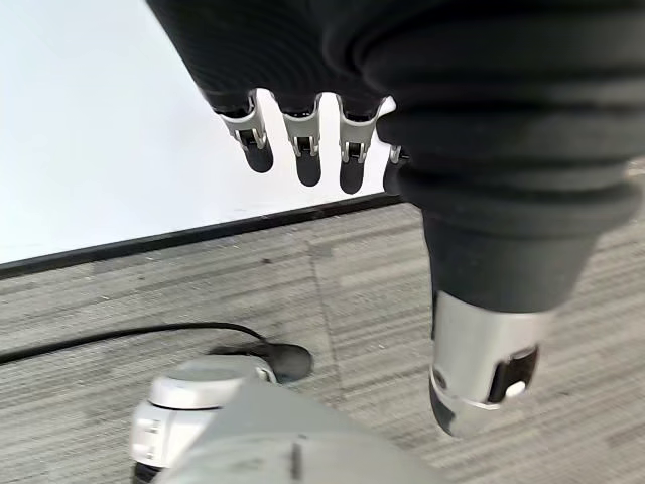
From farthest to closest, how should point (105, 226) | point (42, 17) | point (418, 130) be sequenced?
point (105, 226) > point (42, 17) > point (418, 130)

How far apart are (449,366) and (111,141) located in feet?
1.449

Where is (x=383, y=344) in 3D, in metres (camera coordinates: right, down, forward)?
(0.101, 0.158, 0.586)

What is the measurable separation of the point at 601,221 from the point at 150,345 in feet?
2.046

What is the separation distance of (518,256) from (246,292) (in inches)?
21.74

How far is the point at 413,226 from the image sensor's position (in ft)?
2.095

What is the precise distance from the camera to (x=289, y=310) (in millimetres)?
582

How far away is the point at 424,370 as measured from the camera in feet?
1.917

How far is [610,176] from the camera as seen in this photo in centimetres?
5.6

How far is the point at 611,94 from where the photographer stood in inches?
1.75

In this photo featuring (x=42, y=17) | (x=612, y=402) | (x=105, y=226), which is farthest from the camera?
(x=612, y=402)

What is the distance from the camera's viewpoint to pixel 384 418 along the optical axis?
560 millimetres

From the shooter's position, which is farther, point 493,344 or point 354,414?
point 354,414

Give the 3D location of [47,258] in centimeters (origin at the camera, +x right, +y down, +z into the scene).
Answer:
(-47.9, -0.1, 54.0)

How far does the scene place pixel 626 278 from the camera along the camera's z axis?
0.656 metres

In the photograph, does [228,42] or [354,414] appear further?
[354,414]

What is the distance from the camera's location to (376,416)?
1.837 feet

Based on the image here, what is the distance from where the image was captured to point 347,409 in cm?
55.9

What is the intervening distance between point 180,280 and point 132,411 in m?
0.227

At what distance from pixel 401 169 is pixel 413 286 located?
0.564 metres

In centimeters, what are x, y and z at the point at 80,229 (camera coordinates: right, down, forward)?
(-39.5, -4.7, 50.4)

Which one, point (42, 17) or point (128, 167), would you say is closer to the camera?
point (42, 17)
